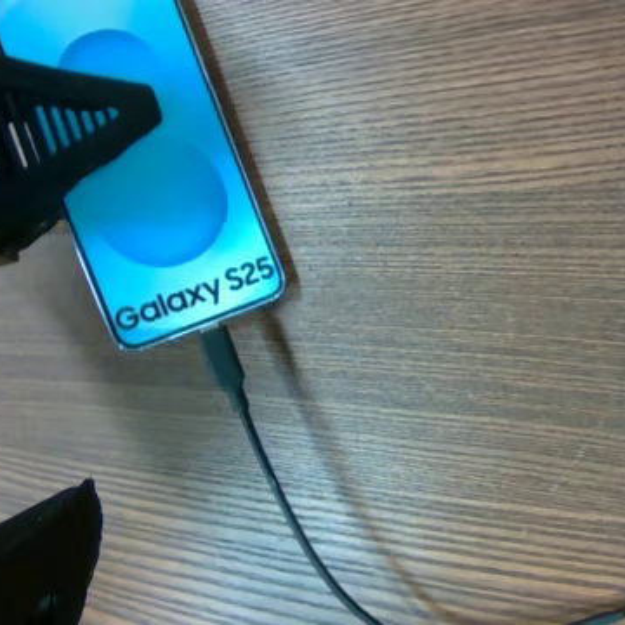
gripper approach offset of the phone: 15.2 centimeters
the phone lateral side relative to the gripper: left
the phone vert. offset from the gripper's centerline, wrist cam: up by 1.0 centimeters
